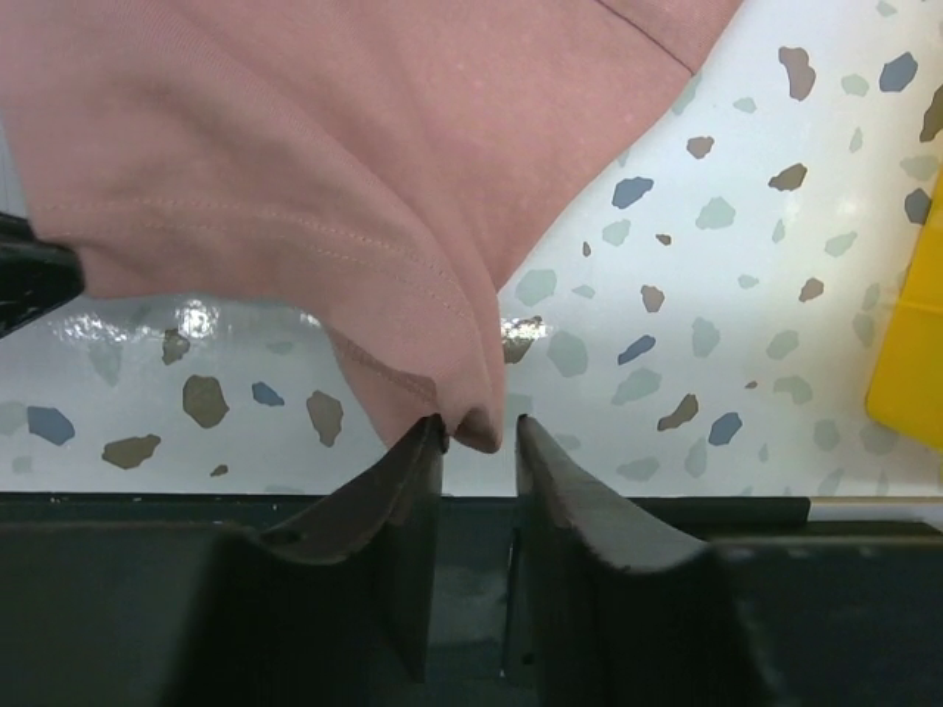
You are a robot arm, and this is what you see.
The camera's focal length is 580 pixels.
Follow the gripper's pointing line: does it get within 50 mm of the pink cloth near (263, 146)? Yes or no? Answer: no
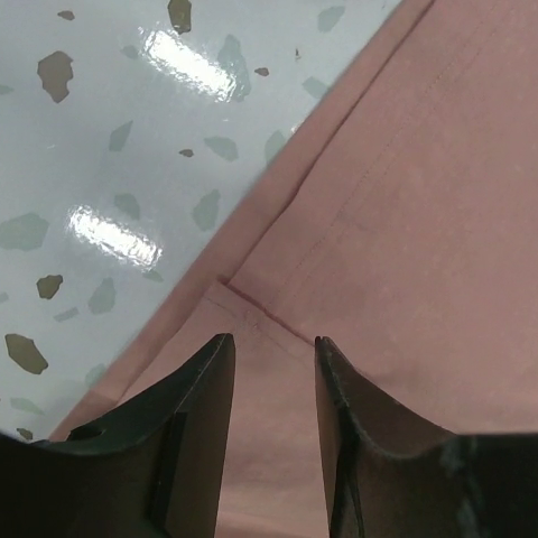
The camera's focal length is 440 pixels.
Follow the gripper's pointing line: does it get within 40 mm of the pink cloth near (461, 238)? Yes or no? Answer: no
